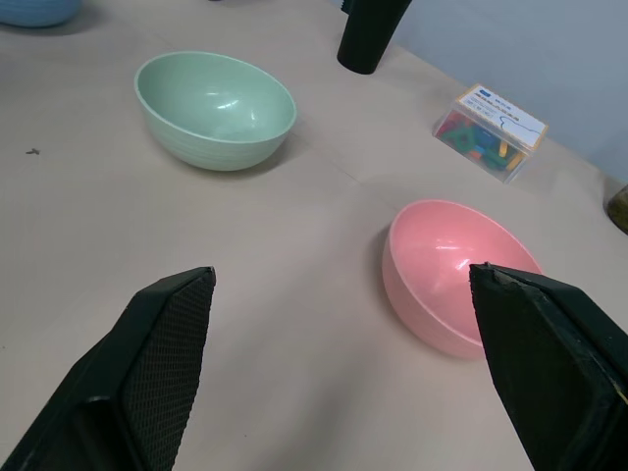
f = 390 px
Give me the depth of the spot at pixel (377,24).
roughly 494 mm
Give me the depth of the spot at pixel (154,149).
roughly 327 mm
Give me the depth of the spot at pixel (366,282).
roughly 303 mm
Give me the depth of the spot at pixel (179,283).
roughly 85 mm
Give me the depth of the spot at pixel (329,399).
roughly 235 mm
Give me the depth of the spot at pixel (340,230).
roughly 332 mm
